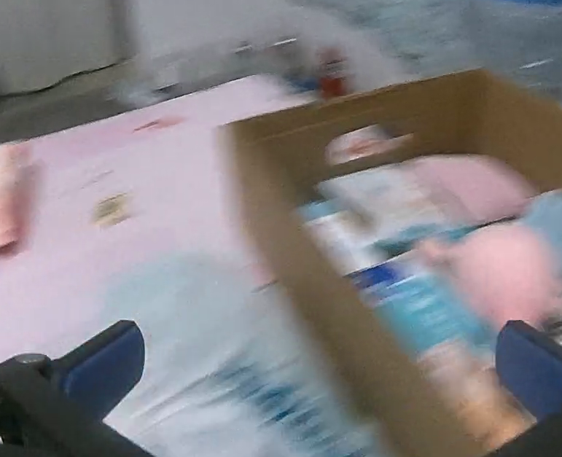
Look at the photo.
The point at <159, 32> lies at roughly 212.4 cm from the camera.
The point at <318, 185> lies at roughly 52.7 cm from the camera.
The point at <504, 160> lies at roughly 53.7 cm from the camera.
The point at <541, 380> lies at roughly 10.7 cm from the camera.
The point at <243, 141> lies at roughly 43.9 cm from the camera.
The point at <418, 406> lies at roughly 25.4 cm from the camera.
